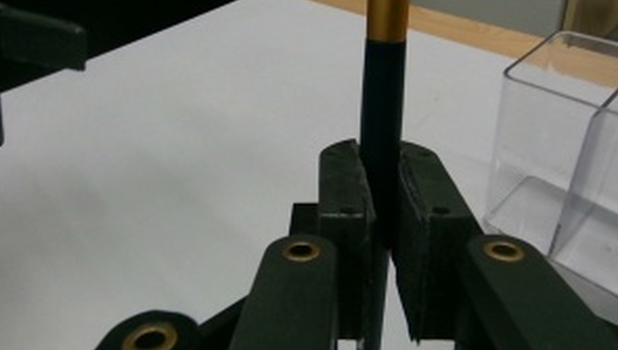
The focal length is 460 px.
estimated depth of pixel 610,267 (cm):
21.1
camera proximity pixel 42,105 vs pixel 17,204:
pixel 17,204
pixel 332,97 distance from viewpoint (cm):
39.1
